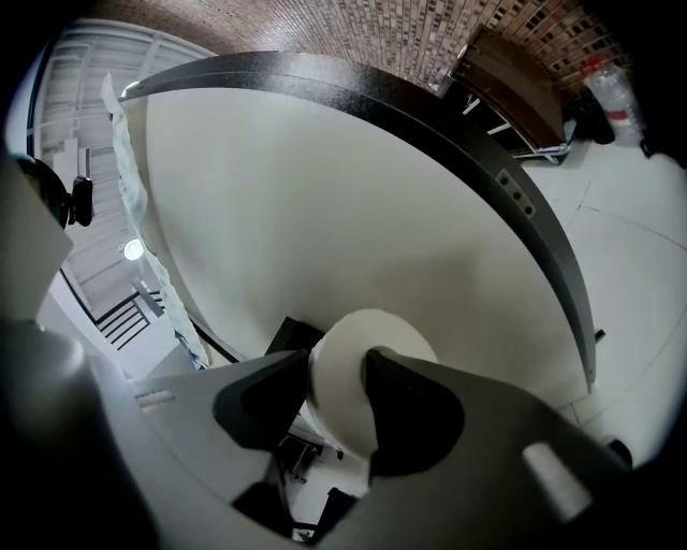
Operator: Along the viewing direction, how far away is the surface at 327,236?
Robot: 0.123 m
Operator: Tell me the distance from the viewpoint to the surface at 451,357.
Robot: 0.161 m
Operator: From where this photo was taken, how far away is the roll?
Robot: 0.087 m
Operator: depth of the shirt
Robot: not in view
